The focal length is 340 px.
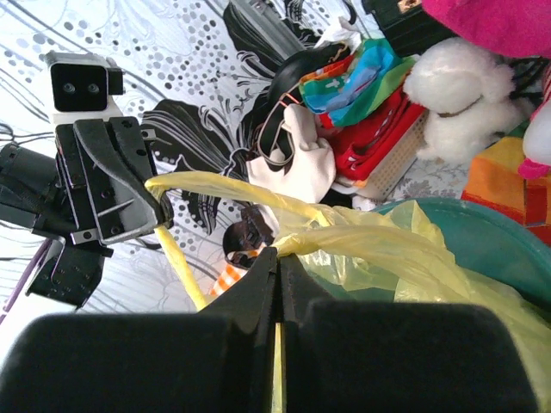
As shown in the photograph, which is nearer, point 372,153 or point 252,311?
point 252,311

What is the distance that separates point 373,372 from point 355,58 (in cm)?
78.0

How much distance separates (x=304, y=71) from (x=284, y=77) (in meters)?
0.05

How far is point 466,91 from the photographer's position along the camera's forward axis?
0.48 metres

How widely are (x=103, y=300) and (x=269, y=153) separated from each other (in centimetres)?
52.3

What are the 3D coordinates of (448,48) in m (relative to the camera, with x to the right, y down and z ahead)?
(0.247, -0.235, 0.476)

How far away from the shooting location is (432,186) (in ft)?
2.09

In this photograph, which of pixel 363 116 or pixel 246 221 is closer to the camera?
pixel 363 116

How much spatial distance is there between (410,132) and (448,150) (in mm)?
73

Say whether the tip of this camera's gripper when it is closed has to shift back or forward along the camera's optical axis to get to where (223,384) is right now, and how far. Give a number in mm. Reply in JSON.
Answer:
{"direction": "back", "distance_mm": 113}

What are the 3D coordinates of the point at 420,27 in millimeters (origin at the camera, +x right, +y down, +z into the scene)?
(216, -277, 497)

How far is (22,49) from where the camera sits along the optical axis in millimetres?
613

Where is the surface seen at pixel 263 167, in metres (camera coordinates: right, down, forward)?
(-0.034, -0.109, 0.832)

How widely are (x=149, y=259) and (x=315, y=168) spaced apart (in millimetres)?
468

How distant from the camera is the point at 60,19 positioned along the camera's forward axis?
63.3 centimetres

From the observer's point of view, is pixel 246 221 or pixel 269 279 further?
pixel 246 221

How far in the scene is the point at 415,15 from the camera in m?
0.48

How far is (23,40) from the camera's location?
0.61 metres

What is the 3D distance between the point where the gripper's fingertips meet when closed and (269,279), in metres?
0.05

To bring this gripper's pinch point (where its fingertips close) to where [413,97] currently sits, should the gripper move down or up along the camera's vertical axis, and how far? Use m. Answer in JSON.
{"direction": "up", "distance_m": 0.209}

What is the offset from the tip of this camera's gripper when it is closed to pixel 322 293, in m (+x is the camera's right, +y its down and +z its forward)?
(0.013, 0.004, -0.058)

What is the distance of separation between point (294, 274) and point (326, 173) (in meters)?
0.57

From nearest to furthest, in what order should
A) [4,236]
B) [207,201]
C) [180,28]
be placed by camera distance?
[4,236] → [180,28] → [207,201]

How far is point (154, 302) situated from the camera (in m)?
0.85

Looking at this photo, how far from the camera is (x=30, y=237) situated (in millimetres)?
680

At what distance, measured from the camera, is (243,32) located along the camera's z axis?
81.7cm

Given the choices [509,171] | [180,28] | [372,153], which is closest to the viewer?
[509,171]
